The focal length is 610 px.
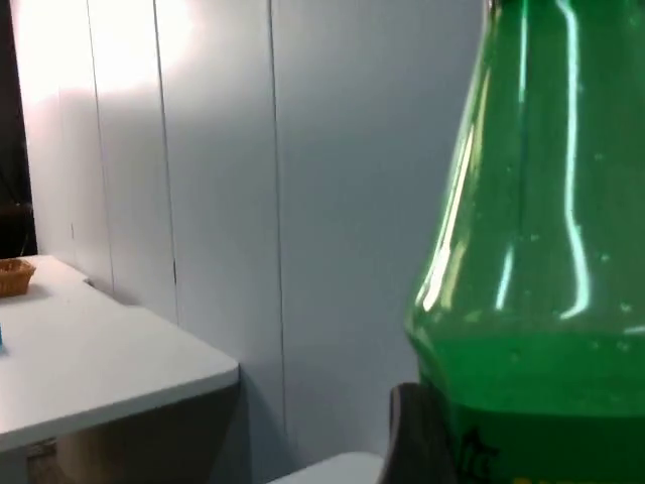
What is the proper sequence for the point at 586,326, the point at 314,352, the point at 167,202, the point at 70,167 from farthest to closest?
the point at 70,167 > the point at 167,202 > the point at 314,352 > the point at 586,326

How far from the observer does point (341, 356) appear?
755mm

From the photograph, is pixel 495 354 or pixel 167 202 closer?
pixel 495 354

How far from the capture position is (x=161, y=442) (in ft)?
4.210

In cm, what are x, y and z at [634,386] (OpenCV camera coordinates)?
(4.2, 1.7, 8.3)

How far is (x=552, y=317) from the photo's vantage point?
0.286 ft

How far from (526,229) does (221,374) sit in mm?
912

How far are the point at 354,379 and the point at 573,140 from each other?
670 mm

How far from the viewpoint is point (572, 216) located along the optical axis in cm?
8.9

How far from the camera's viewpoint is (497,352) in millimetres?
90

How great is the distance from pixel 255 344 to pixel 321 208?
0.936ft

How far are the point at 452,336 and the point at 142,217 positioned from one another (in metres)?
1.202

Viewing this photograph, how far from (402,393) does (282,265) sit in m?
0.726

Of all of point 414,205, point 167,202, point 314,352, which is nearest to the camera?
point 414,205

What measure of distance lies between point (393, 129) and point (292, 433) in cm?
46.9

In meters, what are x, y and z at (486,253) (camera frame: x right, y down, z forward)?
(0.025, -0.001, 0.094)

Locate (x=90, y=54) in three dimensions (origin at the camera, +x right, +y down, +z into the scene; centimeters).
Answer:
(-48.8, -43.3, 131.0)

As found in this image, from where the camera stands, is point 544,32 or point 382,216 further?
point 382,216

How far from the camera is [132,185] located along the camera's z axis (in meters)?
1.247

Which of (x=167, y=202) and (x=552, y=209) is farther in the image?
(x=167, y=202)

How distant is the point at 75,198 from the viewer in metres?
1.597

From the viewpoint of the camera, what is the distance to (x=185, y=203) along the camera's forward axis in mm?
1048

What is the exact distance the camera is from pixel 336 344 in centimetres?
76.1
